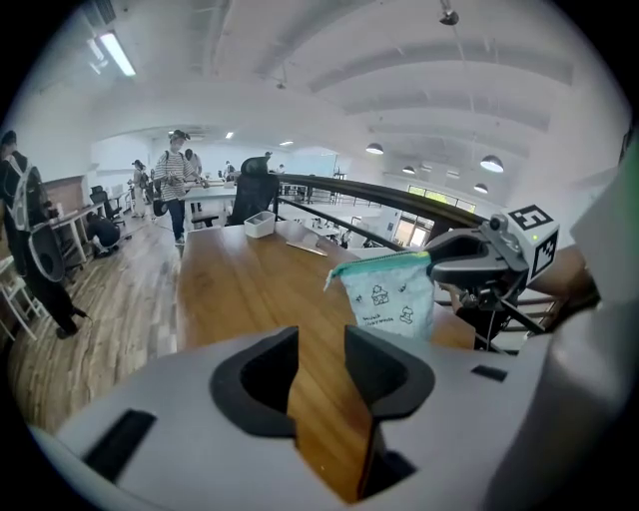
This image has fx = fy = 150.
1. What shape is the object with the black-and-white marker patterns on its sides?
A cube
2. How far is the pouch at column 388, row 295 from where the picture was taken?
16.7 cm
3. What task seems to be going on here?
A small drawstring-style bag is being held up over a wooden table by a second gripper.
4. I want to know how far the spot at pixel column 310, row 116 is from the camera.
335.1 cm
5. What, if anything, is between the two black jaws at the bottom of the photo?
Nothing
